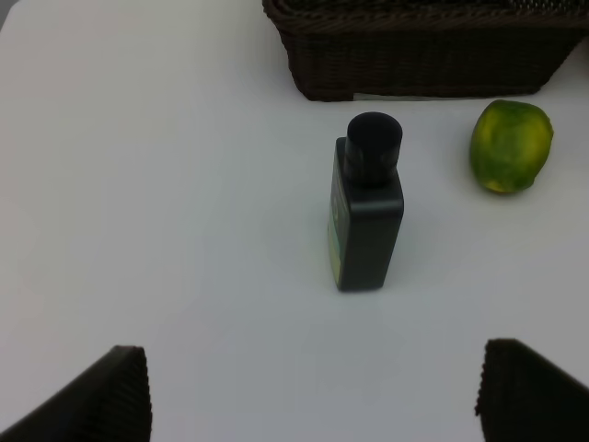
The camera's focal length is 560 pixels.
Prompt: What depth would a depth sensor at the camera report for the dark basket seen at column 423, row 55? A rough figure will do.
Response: About 48 centimeters

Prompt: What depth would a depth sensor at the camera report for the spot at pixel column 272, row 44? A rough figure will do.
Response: About 58 centimeters

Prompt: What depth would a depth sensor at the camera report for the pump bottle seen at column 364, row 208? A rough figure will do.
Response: About 33 centimeters

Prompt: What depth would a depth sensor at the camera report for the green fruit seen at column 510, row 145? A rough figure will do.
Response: About 43 centimeters

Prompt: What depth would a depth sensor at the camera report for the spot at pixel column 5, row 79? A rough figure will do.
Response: About 54 centimeters

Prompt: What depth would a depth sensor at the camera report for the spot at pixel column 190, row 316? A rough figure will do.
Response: About 40 centimeters

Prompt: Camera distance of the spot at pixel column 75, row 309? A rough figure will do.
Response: About 40 centimeters

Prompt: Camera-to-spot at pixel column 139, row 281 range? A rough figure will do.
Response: About 42 centimeters

